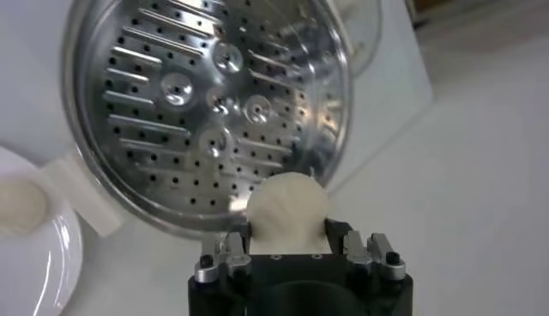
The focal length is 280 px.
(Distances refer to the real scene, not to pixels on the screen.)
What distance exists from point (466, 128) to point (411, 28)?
282mm

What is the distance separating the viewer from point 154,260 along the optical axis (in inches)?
18.37

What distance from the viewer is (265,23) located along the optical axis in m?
0.36

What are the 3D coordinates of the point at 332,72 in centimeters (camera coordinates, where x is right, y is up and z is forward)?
(7.1, 11.6, 36.2)

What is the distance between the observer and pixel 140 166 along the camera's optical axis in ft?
1.03

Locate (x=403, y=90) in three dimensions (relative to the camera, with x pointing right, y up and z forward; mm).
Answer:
(312, 178, 693)

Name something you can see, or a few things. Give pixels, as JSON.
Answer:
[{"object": "bun", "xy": [286, 205]}]

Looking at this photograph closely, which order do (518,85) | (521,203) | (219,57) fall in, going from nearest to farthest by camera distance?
(219,57) → (521,203) → (518,85)

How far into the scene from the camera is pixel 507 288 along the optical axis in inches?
12.38

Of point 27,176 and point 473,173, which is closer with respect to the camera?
point 27,176

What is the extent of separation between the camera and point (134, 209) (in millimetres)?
254

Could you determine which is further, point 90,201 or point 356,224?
point 356,224

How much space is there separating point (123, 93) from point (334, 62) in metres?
0.24

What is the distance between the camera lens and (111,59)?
0.29 m

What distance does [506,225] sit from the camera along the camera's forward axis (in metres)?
0.38

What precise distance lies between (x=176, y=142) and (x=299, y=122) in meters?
0.17

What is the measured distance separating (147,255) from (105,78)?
0.30 m

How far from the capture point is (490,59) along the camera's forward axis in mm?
831
